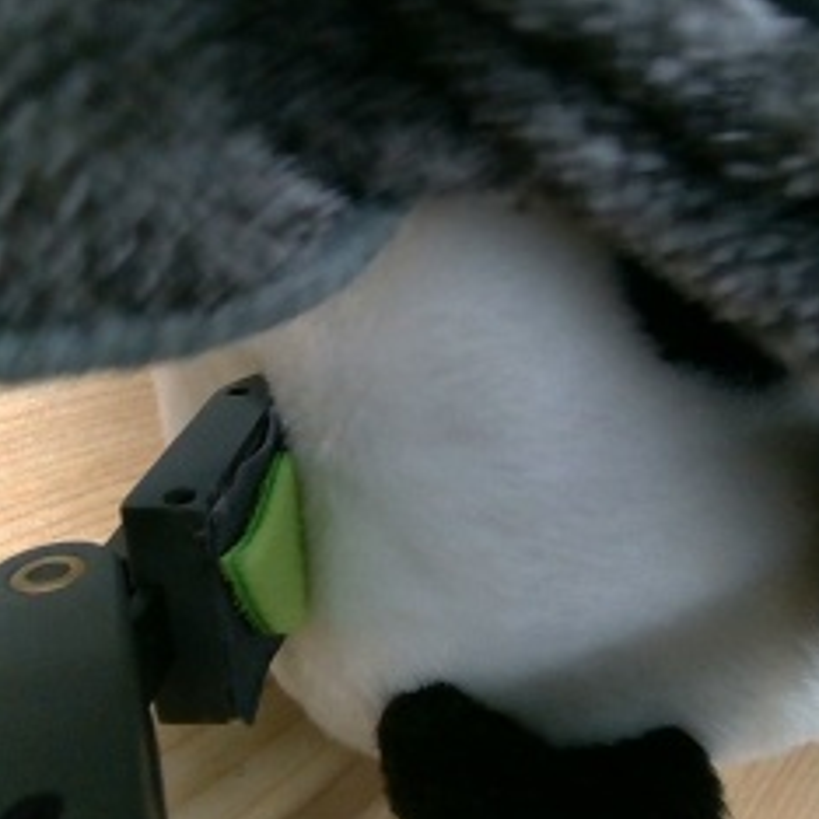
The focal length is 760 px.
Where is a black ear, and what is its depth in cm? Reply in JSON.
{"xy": [481, 775], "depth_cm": 7.5}
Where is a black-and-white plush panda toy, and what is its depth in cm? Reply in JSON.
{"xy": [565, 645], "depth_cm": 7.8}
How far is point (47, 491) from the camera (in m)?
0.133
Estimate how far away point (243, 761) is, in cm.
11.7
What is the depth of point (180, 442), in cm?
8.2
